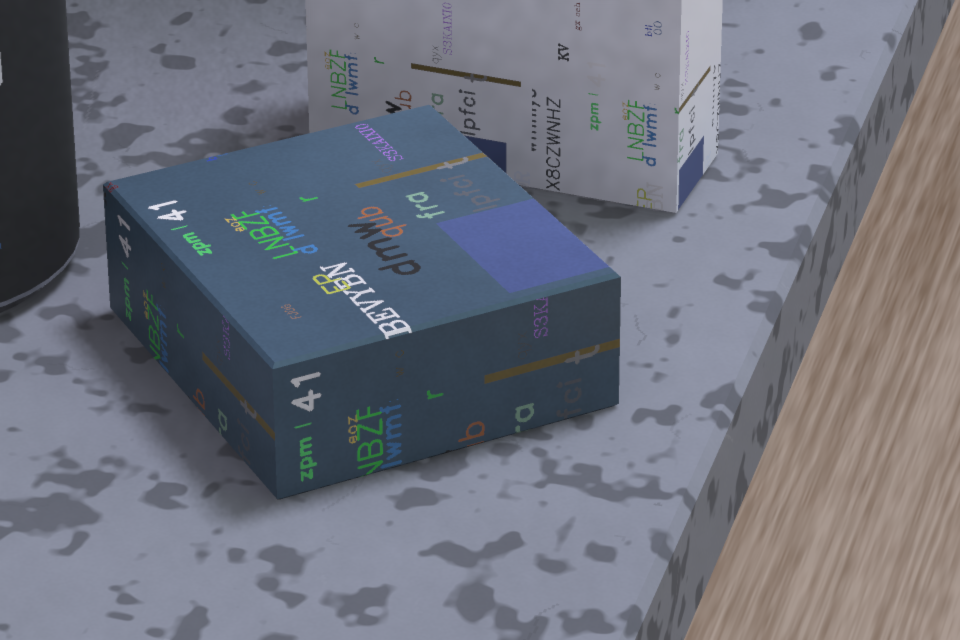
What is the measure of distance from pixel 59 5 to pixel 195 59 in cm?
11.2

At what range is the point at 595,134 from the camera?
0.80m

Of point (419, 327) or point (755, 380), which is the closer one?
point (419, 327)

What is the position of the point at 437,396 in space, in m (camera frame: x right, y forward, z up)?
(-0.008, 0.713, -0.014)

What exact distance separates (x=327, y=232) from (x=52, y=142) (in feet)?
0.20

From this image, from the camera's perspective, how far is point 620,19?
2.564 feet

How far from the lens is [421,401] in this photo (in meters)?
0.71

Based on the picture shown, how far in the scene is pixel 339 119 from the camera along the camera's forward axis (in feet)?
2.68

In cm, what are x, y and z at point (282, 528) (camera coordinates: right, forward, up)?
(-3.5, 70.0, -3.7)

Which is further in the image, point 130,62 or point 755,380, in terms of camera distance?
point 130,62

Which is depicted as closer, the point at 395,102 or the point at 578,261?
the point at 578,261

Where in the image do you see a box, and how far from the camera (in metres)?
[361,298], 0.713 metres

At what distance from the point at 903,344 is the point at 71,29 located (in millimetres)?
1385

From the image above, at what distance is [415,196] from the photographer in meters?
0.75

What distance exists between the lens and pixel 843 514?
206.6 cm

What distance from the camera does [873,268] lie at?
90.24 inches

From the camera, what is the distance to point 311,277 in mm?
720

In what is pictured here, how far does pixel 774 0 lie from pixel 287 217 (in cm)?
18.7
